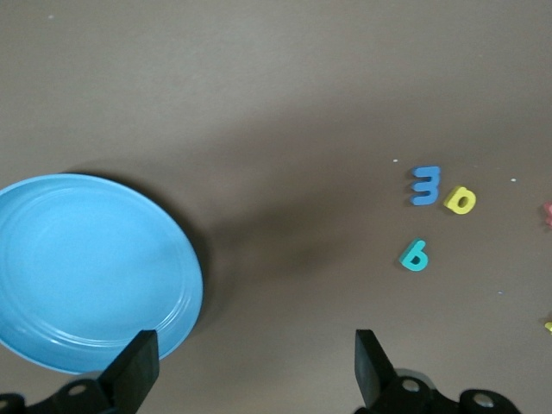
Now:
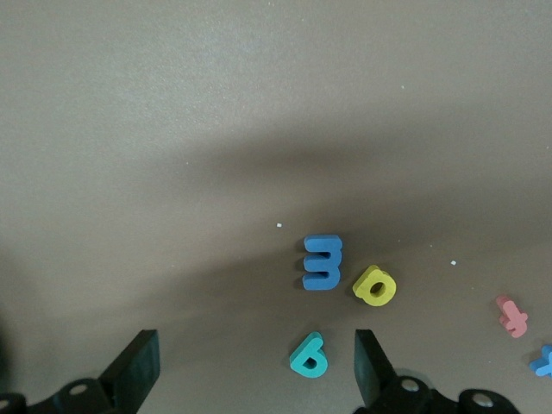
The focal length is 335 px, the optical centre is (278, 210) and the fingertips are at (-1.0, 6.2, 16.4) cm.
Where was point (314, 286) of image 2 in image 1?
[420, 202]
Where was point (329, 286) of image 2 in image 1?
[431, 201]
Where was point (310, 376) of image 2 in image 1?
[415, 269]
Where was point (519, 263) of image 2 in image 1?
out of view
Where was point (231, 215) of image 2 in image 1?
[362, 155]
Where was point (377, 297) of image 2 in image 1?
[462, 208]
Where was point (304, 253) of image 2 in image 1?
[413, 179]
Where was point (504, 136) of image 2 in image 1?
out of view
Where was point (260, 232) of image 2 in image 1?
[381, 166]
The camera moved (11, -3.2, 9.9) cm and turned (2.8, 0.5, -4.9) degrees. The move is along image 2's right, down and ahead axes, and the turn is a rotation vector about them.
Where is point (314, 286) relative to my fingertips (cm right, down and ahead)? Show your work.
Match in image 1: (420, 202)
Lens distortion: small
With the camera's turn undone = (420, 202) rotated by (-2.8, -0.5, 4.9) degrees = (416, 230)
Parallax in x = 416 − 314 = 102 px
Pixels from centre = 416 − 278 = 138 px
Depth = (focal length × move right − pixels from centre × move ahead) ÷ parallax = (335 × 11 − 138 × 9.9) ÷ 102 = (3685 − 1366.2) ÷ 102 = 2318.8 ÷ 102 = 22.7 cm
Right of the camera = (x − centre x) × depth ÷ focal length = (314 − 278) × 22.7 ÷ 335 = 2.4 cm
Down from the camera = (y − centre y) × depth ÷ focal length = (286 − 210) × 22.7 ÷ 335 = 5.1 cm
Offset = (right, down, depth) − fingertips = (2.4, 5.1, 22.7) − (-1.0, 6.2, 16.4) = (3.4, -1.1, 6.3) cm
Between the fingers? no
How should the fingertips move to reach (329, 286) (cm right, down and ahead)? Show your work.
Match in image 1: (431, 201)
Lens distortion: small
With the camera's turn undone = (431, 201) rotated by (-2.8, -0.5, 4.9) degrees = (427, 230)
Parallax in x = 427 − 329 = 98 px
Pixels from centre = 427 − 278 = 149 px
Depth = (focal length × move right − pixels from centre × move ahead) ÷ parallax = (335 × 11 − 149 × 9.9) ÷ 98 = (3685 − 1475.1) ÷ 98 = 2209.9 ÷ 98 = 22.6 cm
Right of the camera = (x − centre x) × depth ÷ focal length = (329 − 278) × 22.6 ÷ 335 = 3.4 cm
Down from the camera = (y − centre y) × depth ÷ focal length = (286 − 210) × 22.6 ÷ 335 = 5.1 cm
Offset = (right, down, depth) − fingertips = (3.4, 5.1, 22.6) − (-1.0, 6.2, 16.4) = (4.4, -1.1, 6.2) cm
Between the fingers? no
